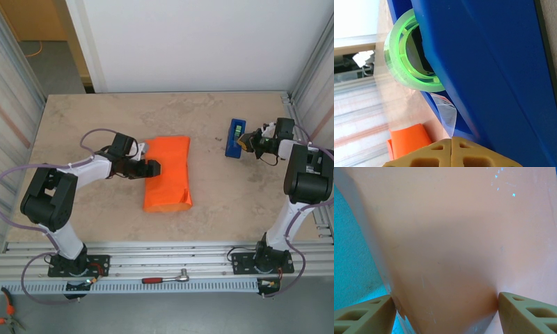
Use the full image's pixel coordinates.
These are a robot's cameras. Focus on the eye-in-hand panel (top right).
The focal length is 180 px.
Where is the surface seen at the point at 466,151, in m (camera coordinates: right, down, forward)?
(0.009, 0.029, 0.076)

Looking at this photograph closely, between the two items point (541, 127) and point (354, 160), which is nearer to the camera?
point (541, 127)

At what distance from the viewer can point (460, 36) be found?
7.4 centimetres

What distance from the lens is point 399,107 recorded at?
51.2 centimetres

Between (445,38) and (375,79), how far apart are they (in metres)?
0.873

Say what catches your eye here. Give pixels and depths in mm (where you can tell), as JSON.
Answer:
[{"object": "green roll", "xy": [404, 50], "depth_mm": 79}, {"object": "clear tape", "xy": [447, 114]}, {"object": "dispenser", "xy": [498, 64], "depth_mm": 80}]

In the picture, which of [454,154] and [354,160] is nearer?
[454,154]

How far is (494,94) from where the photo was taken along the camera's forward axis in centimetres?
8.0

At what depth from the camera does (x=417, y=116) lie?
0.376m

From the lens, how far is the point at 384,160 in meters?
0.862

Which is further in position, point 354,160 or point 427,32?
point 354,160

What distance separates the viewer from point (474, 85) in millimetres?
76

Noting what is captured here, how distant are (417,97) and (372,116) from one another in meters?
0.639

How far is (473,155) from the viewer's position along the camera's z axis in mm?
73

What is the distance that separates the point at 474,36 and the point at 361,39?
67.9 cm

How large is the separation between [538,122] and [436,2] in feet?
0.242

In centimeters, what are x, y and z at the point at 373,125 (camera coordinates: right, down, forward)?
(-34.6, 20.5, 88.4)

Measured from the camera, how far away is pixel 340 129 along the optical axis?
2.717ft
